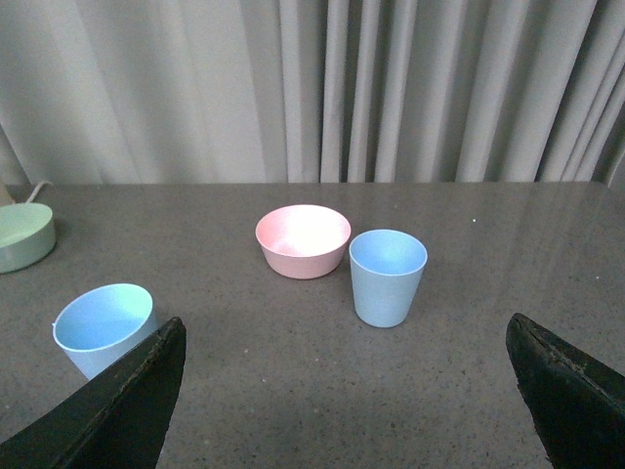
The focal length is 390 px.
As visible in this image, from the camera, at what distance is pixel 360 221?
60.2 centimetres

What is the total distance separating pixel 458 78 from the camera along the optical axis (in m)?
0.631

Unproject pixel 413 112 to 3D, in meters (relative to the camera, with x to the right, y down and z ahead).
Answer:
(0.171, -0.214, 0.658)

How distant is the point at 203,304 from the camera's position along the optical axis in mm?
448

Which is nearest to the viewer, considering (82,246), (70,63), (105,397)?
(105,397)

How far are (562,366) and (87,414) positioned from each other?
91 mm

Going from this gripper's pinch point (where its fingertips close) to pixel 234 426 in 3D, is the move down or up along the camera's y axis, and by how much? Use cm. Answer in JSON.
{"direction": "down", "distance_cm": 13.4}

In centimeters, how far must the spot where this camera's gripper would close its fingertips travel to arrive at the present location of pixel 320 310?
34.3

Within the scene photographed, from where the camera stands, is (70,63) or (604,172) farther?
(604,172)

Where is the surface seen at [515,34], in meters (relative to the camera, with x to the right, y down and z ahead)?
(0.296, -0.299, 0.562)

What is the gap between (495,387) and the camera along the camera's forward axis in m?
0.353

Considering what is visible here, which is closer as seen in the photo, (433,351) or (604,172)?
(433,351)

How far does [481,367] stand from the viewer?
371 mm

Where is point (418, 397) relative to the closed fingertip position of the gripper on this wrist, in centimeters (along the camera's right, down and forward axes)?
(8.7, 11.9, 24.5)

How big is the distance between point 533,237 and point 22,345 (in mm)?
653

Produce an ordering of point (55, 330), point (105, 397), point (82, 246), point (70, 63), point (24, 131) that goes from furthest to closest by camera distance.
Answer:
point (24, 131) > point (70, 63) > point (82, 246) > point (55, 330) > point (105, 397)

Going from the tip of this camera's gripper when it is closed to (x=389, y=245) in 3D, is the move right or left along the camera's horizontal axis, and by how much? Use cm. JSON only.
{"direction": "right", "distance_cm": 7.6}

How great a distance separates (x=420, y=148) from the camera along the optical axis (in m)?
0.700

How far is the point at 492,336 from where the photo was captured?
1.325 feet

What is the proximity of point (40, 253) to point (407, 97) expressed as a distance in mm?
590

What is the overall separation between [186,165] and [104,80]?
7.40 inches

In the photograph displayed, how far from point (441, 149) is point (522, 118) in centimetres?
13.9

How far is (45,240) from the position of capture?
52.6 cm

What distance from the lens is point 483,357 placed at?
15.04 inches

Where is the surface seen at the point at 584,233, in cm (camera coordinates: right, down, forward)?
(40.5, -0.9, 57.4)

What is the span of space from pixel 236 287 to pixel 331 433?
21.2 centimetres
